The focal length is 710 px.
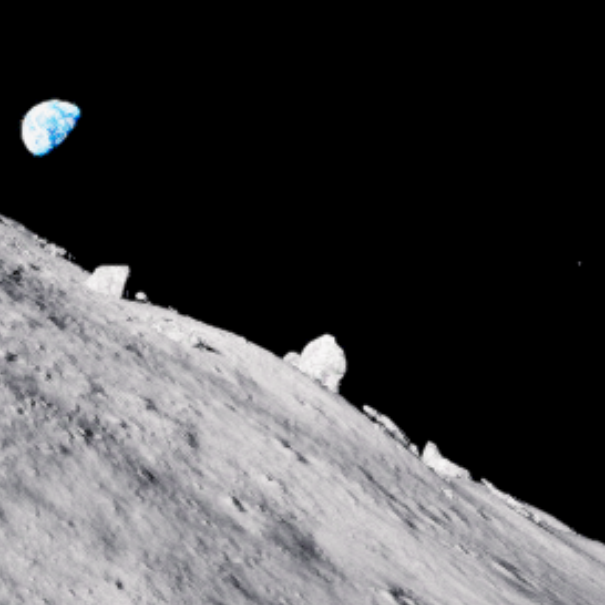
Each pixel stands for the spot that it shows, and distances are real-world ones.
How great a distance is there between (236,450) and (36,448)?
338 inches

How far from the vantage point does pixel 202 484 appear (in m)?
18.0

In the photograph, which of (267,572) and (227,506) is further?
(227,506)

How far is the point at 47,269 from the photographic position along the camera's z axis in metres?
47.2

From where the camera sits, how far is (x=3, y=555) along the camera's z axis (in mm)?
10438

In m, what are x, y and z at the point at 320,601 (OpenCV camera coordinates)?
(0.37, 6.13, 14.04)

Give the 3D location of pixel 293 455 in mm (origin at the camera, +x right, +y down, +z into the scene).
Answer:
(-309, 5942, 26586)

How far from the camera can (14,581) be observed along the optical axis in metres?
9.88

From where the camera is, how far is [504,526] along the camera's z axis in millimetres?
36834

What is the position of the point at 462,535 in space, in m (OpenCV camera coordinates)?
(6.42, 9.48, 27.85)

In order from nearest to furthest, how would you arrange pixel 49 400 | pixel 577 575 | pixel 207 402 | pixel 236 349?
pixel 49 400 → pixel 207 402 → pixel 577 575 → pixel 236 349

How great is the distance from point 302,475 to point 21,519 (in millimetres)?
13429

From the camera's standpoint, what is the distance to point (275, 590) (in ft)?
44.6

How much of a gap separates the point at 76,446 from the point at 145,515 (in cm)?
305

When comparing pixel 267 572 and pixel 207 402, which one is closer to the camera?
pixel 267 572

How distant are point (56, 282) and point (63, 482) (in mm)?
32047

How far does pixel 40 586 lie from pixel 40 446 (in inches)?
226

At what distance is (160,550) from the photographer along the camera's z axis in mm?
13025

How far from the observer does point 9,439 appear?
14990 millimetres

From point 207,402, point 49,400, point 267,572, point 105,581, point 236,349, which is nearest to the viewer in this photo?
point 105,581

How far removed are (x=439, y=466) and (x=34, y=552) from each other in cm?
4420

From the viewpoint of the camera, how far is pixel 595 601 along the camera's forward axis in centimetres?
2796

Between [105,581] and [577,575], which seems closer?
[105,581]
